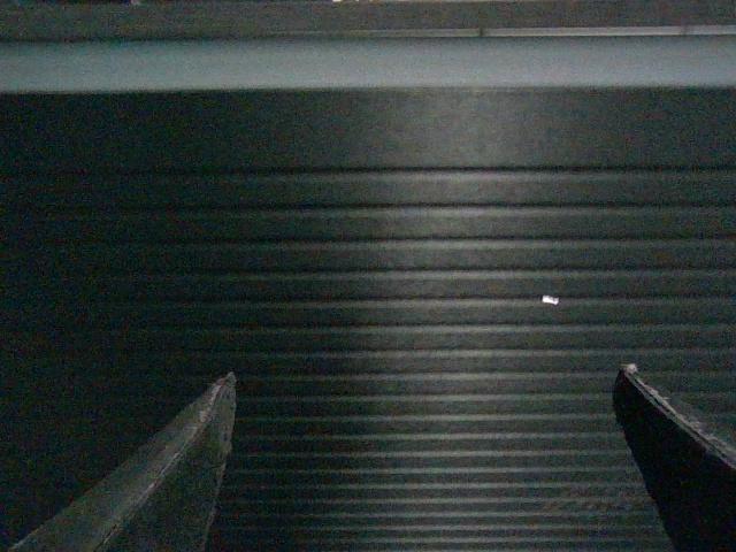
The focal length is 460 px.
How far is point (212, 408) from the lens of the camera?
0.287ft

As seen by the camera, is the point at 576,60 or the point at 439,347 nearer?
the point at 576,60

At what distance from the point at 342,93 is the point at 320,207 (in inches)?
2.62

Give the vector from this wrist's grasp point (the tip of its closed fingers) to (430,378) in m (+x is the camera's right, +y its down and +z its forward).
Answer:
(0.029, 0.047, 0.247)

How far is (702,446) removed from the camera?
75 mm

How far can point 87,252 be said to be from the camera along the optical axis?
0.29m

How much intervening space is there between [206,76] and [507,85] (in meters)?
0.16

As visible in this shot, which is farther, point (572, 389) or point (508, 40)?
point (572, 389)

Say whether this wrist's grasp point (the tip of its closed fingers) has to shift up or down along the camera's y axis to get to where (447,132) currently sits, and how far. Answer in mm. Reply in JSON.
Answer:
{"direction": "up", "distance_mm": 108}

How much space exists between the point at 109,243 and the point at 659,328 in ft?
1.21

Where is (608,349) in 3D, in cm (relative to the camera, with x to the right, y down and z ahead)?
(16.2, 4.5, 33.1)

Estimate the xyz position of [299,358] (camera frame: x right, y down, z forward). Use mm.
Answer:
(-58, 53, 337)

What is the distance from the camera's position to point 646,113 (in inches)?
9.93

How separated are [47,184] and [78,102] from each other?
59 millimetres

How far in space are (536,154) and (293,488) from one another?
0.34 m

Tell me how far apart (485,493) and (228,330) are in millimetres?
274

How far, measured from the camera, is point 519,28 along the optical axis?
9.15 inches

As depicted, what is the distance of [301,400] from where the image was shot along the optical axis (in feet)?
1.18

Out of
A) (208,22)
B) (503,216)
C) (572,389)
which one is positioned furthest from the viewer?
(572,389)

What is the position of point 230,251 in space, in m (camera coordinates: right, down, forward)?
(-0.094, -0.022, 0.293)

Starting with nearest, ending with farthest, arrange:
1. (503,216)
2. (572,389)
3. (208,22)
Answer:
(208,22)
(503,216)
(572,389)

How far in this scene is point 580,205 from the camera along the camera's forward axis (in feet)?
0.91

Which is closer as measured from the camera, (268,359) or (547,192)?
(547,192)

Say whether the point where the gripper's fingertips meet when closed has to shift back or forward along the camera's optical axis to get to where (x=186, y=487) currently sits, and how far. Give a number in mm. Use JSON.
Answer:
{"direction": "back", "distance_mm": 23}

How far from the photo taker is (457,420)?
371 millimetres

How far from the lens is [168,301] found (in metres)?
0.31

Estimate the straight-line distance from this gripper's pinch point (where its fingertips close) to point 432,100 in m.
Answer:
0.19
